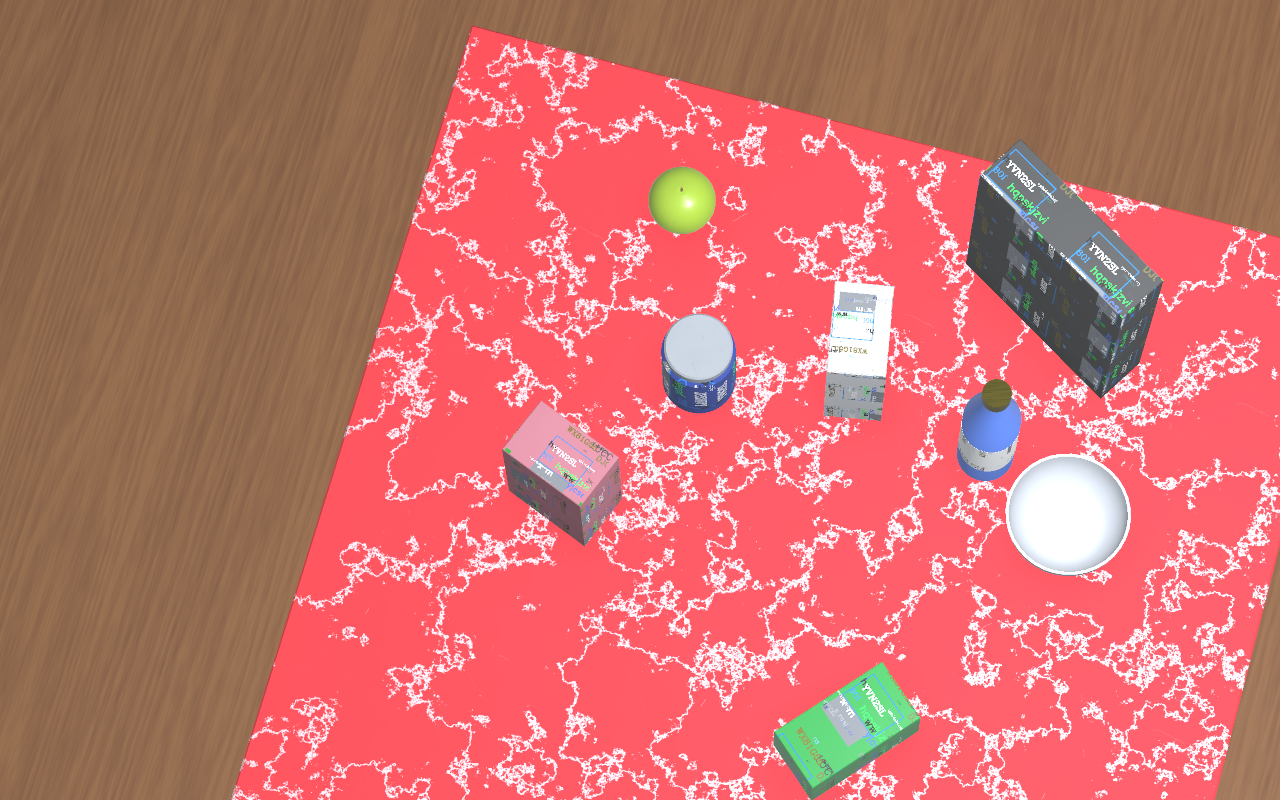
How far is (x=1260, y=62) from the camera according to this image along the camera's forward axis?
616.0cm

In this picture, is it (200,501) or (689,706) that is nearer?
(689,706)

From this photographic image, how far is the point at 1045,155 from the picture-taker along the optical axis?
613.1 centimetres

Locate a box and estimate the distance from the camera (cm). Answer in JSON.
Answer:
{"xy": [846, 731], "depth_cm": 491.5}

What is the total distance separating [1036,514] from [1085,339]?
20.3 centimetres

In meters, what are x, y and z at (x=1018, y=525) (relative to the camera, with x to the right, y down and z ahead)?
(0.393, 0.130, 5.018)

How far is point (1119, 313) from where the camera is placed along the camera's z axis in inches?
188.69

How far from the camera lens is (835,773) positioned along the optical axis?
4.90 meters

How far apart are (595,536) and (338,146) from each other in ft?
4.09

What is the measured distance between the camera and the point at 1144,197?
20.057 ft

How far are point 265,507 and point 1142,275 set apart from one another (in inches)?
62.11

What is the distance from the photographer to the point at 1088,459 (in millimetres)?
4999

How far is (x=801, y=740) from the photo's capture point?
16.120 ft

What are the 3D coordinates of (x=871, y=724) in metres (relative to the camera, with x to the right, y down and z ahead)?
(0.236, 0.330, 4.917)

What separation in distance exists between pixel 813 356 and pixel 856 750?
0.44 m

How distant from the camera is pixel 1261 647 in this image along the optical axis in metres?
5.95

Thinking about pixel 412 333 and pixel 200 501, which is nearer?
pixel 412 333

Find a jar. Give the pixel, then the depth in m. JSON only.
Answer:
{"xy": [698, 363], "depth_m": 4.964}

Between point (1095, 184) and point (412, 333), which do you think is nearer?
point (412, 333)
